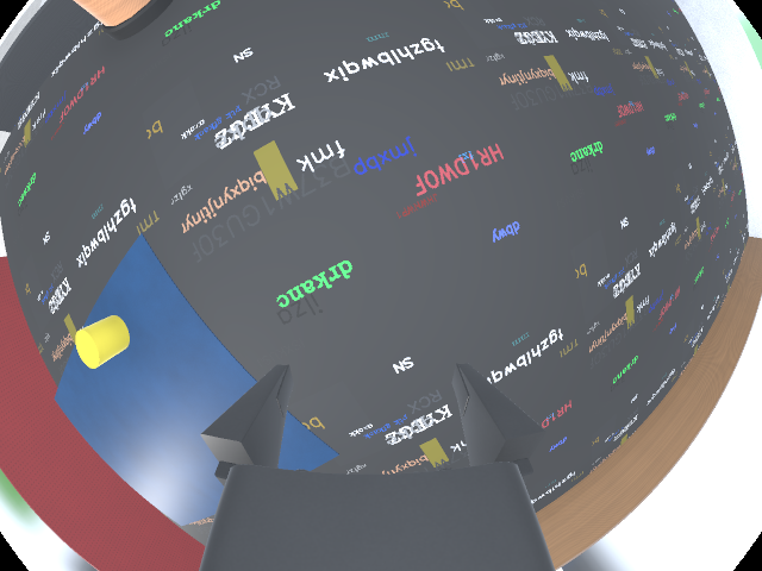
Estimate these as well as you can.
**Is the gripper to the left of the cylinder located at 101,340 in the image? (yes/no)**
No

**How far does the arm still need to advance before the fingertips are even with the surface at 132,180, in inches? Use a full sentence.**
The axial distance from the jaws to the surface at 132,180 is 4 inches.

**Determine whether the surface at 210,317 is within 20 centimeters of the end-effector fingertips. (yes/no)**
Yes

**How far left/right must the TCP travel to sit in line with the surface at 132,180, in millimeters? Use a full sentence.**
The off-center distance of the surface at 132,180 from the gripper centerline is 188 millimeters left.

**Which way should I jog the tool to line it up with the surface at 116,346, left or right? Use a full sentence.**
Relative to the gripper, the surface at 116,346 is on the left.

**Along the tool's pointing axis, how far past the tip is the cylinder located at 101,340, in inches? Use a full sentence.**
Depth-wise, along the approach, the cylinder located at 101,340 lies in front of the fingers by 1 inch.

